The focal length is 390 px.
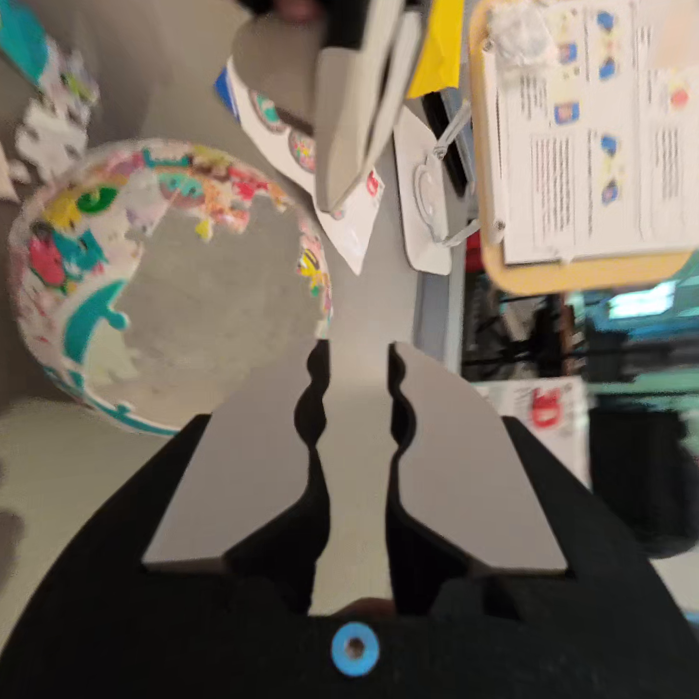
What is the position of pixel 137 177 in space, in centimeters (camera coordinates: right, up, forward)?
(-6.9, 5.5, 13.5)

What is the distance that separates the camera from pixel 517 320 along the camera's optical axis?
4085 millimetres

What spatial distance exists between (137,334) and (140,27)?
9.36 inches

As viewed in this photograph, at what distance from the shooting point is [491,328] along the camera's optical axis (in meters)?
2.99

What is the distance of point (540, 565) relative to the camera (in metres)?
0.06

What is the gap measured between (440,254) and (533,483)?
0.60 m

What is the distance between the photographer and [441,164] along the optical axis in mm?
673

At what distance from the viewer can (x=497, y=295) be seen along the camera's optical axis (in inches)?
141.13

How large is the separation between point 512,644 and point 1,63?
0.959 ft

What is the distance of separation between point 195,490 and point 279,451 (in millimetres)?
18

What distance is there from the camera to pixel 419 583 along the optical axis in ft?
0.23

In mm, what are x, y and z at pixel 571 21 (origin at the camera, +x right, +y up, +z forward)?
(245, 357, 454)

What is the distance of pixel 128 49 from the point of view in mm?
251

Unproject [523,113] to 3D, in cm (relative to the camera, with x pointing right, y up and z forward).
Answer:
(19.5, 26.0, 45.4)

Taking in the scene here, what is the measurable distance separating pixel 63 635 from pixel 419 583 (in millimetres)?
56

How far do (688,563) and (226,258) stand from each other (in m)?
6.46

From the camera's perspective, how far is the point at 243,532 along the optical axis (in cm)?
6.5

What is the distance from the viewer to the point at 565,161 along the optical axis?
45.3cm
